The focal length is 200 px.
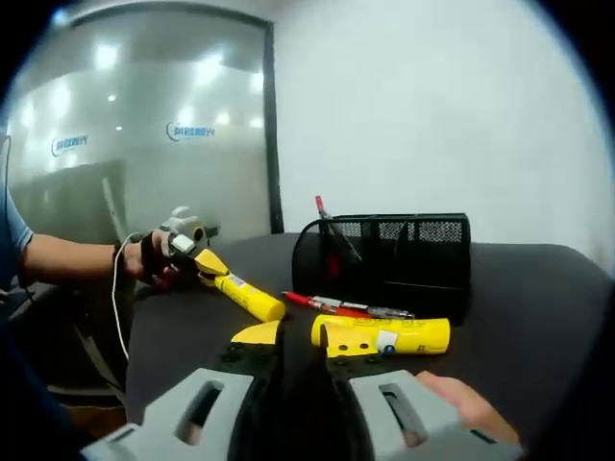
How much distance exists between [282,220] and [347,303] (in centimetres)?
85.1

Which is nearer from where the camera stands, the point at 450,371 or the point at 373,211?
the point at 450,371

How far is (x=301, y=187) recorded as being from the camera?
90.6 cm

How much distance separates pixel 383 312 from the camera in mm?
183

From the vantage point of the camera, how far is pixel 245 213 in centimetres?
95.8

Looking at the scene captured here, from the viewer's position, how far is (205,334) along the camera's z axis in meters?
0.169

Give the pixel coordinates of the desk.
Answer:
(538, 317)

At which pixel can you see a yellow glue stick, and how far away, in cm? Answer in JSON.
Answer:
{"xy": [248, 298], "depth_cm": 21.7}

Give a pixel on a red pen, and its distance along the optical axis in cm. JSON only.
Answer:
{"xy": [341, 306], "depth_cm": 21.2}

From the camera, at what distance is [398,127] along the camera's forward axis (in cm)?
53.8

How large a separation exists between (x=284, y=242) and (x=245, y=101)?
0.789 meters

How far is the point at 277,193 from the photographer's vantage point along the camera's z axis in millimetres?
1024

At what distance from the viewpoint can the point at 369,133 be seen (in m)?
0.618

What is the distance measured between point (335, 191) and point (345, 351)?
72.1cm

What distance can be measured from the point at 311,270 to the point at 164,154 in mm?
822

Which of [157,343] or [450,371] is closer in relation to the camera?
[450,371]

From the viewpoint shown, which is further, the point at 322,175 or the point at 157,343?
the point at 322,175

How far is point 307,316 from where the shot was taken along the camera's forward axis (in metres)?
0.208

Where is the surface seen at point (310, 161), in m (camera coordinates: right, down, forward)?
(0.021, -0.292, 0.842)

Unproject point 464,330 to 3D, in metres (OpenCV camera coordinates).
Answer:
(0.144, 0.092, 0.125)

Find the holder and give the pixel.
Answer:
(389, 261)
